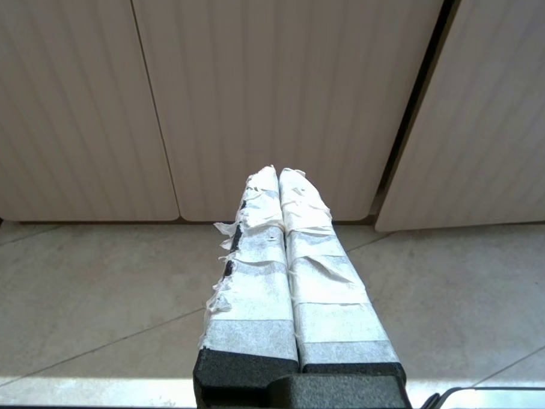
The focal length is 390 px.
**Question:** At what distance from the camera does the point at (x=524, y=68) appear in cm?
**Answer:** Roughly 63.1 centimeters

**Question:** please estimate depth for the point at (x=131, y=305)
(in cm)
**Answer:** Roughly 80.0 centimeters

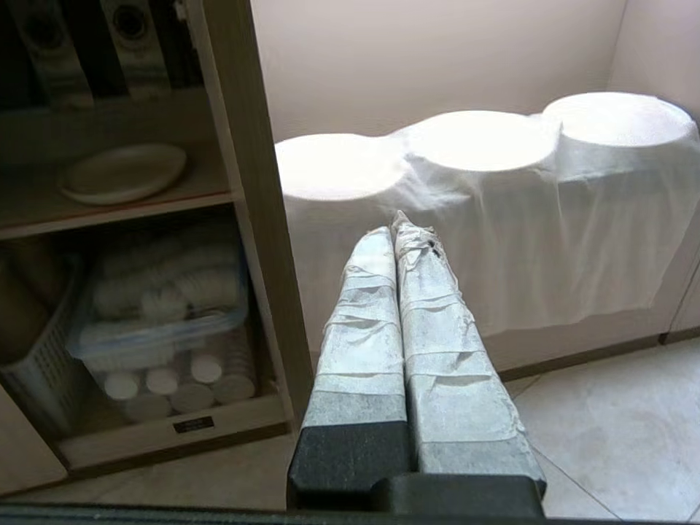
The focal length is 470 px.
**Question:** At what distance from the camera does the point at (x=631, y=208) appear in cm?
**Answer:** Roughly 79.8 centimeters

**Question:** please estimate depth for the point at (x=656, y=98)
(in cm)
**Answer:** Roughly 94.0 centimeters

